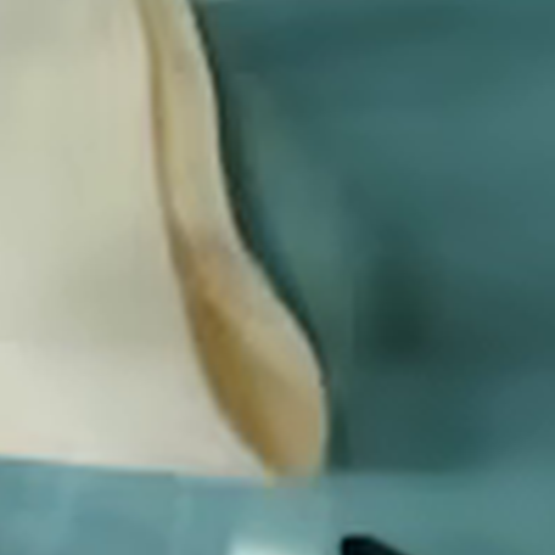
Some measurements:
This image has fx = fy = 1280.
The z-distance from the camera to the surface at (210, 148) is 15.6 centimeters.
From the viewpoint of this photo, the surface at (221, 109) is 15.6 centimeters away.
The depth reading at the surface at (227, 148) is 15.9 centimeters.
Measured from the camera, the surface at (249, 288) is 16.9 centimeters away.
